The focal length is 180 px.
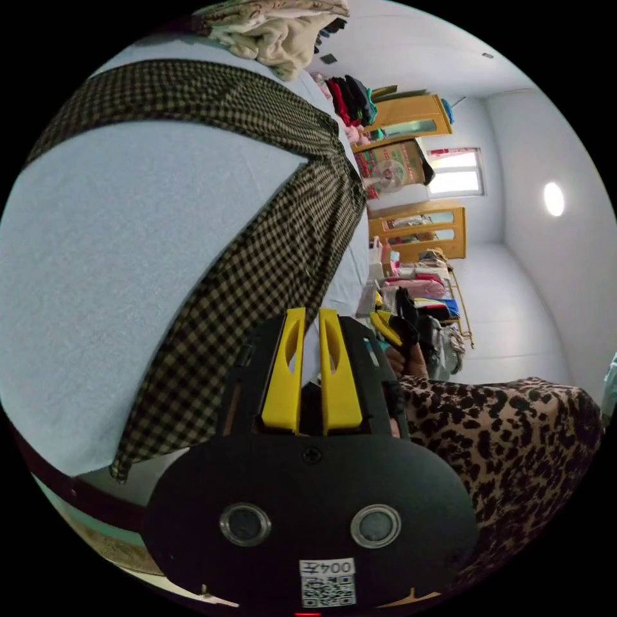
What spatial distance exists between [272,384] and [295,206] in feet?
0.988

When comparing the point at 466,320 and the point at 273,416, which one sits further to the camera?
the point at 466,320

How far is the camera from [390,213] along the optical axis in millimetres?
2748

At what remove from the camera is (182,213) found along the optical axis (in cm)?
14.2

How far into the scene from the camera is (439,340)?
1485mm

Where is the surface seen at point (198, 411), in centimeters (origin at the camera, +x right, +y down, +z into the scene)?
(-11.4, 9.9, 14.9)

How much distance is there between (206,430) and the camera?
152 mm

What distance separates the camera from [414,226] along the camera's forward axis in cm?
266.9

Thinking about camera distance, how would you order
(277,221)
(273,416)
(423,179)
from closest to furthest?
(273,416) < (277,221) < (423,179)

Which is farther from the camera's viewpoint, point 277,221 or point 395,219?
point 395,219

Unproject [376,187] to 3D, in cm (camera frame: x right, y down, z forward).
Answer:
(92.8, -175.5, 206.5)

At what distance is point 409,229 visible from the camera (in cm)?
271.0

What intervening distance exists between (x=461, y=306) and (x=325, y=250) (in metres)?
2.565

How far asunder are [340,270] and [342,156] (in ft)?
1.412

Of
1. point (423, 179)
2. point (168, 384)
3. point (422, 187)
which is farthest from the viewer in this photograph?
point (422, 187)

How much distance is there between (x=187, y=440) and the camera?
13.2cm

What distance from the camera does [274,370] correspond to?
0.080 m

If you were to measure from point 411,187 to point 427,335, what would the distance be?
259.9 centimetres

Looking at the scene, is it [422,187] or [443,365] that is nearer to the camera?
[443,365]

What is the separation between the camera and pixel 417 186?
230.0cm

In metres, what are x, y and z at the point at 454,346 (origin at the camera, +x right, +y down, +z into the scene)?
(1.375, 0.314, 1.386)

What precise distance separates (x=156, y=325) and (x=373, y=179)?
2.775 m

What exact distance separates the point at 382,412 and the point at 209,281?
0.184 metres
